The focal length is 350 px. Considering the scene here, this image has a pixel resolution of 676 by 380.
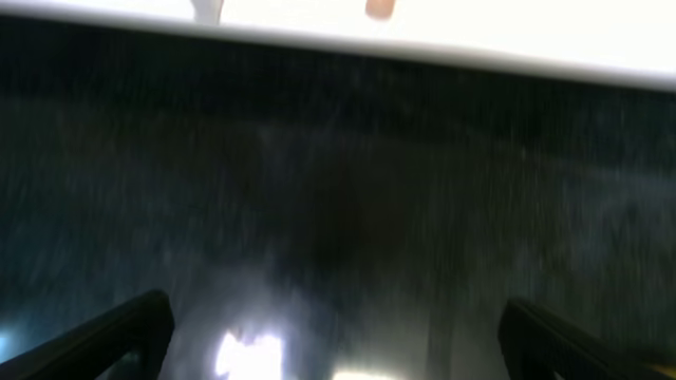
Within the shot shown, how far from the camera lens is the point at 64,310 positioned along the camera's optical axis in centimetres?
24.8

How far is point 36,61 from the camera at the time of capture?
0.285m

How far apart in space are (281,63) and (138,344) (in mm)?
253

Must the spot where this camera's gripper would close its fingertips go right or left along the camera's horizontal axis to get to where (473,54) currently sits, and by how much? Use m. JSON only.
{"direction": "right", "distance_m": 0.077}

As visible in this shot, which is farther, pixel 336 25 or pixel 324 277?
pixel 324 277

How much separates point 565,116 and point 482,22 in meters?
0.148

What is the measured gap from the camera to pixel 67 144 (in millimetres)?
272

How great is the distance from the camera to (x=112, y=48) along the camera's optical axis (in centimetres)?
28.8

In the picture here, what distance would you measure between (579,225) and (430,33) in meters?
0.199

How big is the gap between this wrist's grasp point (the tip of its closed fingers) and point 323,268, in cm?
16.3

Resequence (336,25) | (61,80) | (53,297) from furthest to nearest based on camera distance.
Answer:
(61,80) > (53,297) > (336,25)

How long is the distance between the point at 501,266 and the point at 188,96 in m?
0.282

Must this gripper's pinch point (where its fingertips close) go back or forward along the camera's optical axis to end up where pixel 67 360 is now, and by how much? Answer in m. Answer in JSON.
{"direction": "back", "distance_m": 0.036}

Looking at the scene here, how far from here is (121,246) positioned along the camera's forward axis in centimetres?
25.8

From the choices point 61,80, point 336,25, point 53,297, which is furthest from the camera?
point 61,80

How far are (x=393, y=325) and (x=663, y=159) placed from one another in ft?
0.857

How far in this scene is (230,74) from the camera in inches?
11.24

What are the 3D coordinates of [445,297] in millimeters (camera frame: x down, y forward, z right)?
(78, 259, 82)

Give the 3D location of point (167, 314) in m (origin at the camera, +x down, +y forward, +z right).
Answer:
(0.033, 0.094, -0.046)

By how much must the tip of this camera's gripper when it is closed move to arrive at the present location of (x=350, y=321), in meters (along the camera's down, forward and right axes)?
(0.063, 0.154, 0.010)

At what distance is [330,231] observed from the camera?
26.5 cm

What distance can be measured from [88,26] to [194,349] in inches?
10.97

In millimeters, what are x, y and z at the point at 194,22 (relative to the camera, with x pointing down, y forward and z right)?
(-96, 192, -79)

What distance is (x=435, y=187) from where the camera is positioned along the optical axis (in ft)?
0.898

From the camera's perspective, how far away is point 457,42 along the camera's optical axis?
19.0 centimetres

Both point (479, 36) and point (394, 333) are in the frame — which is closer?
point (479, 36)

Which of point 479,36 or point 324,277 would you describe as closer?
point 479,36
